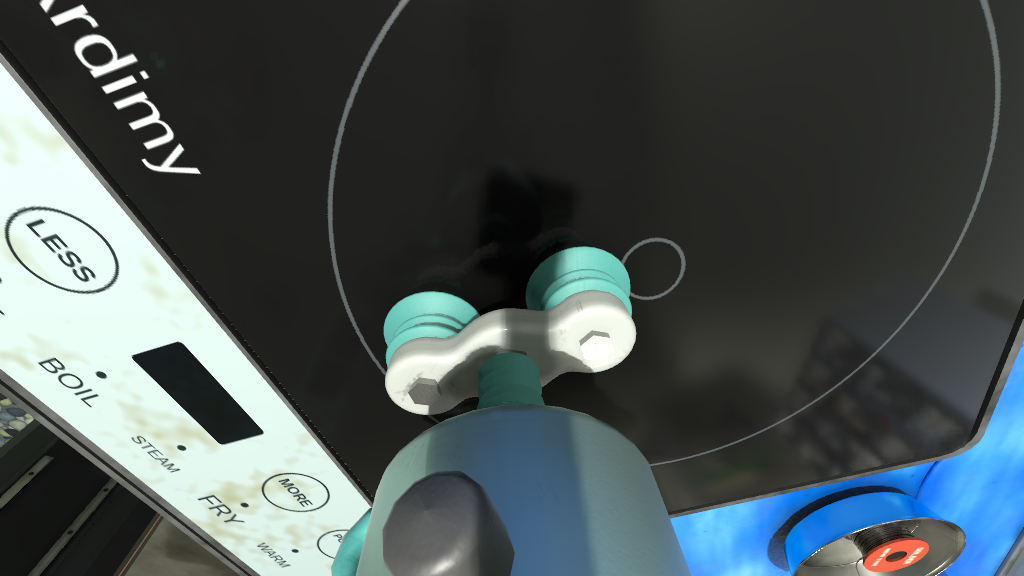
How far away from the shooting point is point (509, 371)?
0.330 feet

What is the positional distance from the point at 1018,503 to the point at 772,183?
58.2cm

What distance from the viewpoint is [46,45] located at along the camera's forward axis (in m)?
0.09

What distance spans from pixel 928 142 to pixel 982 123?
0.044 feet

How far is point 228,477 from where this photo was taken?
0.551 ft

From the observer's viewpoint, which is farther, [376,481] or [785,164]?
[376,481]

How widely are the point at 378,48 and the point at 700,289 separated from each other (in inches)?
4.42

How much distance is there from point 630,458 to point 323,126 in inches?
3.95

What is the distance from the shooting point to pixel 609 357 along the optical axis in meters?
0.11

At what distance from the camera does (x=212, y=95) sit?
99 millimetres

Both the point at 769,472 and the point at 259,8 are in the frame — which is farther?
the point at 769,472

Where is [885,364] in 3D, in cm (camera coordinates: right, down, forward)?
(13.7, 2.8, 15.4)

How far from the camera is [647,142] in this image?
10.9 cm

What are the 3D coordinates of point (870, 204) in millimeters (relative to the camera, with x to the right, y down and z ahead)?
(104, -24, 121)

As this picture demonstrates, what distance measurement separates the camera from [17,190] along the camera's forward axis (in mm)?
107

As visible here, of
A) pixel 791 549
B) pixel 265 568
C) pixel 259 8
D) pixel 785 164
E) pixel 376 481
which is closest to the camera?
pixel 259 8

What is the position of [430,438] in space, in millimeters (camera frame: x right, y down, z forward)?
(-13, 24, 66)

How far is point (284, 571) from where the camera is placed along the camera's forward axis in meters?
0.21

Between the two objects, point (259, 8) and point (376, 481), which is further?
point (376, 481)

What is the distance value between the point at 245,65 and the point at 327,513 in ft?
0.57

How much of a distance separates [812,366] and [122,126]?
22.0cm

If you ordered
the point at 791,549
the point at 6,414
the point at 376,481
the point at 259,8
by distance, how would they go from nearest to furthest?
the point at 259,8 → the point at 376,481 → the point at 791,549 → the point at 6,414

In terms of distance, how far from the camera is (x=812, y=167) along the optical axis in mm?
115
